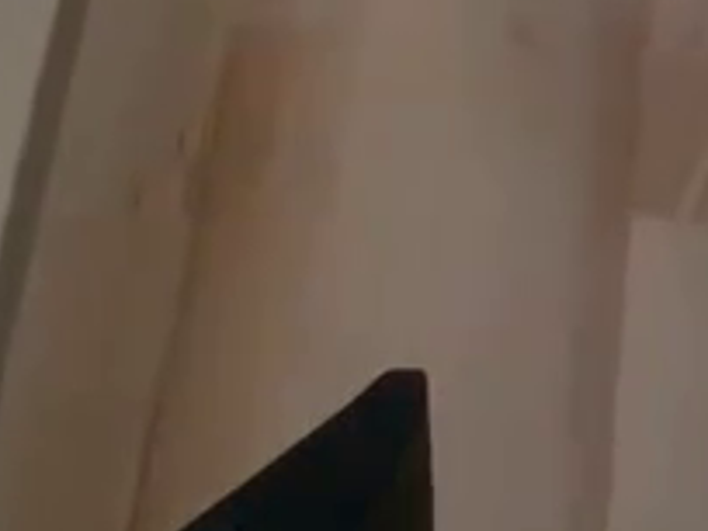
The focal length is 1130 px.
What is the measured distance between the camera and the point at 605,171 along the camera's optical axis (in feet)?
1.147

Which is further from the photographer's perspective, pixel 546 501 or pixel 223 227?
pixel 223 227

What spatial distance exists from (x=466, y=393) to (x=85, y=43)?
180 mm

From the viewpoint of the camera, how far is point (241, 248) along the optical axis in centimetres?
36.2

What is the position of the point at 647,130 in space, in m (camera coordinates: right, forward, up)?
(0.094, 0.352, 0.044)

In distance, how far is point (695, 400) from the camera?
1.053ft

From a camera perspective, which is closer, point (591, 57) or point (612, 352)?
point (612, 352)

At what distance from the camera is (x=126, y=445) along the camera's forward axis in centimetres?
34.7

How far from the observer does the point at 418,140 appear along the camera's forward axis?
1.195 feet

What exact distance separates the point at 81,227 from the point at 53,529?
94mm

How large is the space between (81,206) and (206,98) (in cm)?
5.3

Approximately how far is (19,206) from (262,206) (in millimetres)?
152

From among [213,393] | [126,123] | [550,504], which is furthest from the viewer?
[126,123]

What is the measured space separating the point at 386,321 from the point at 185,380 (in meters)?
0.063

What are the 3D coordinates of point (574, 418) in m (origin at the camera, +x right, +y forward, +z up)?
(0.065, 0.326, -0.045)

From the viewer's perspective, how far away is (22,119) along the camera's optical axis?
22.0 centimetres

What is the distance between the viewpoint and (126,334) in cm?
35.9

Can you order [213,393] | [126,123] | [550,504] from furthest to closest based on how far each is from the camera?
[126,123]
[213,393]
[550,504]

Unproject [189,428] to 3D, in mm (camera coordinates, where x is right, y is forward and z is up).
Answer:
(-48, 345, -48)

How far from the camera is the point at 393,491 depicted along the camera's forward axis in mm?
82

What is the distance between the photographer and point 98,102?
0.388m

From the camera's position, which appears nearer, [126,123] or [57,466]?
[57,466]

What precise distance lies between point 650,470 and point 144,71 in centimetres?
21.2
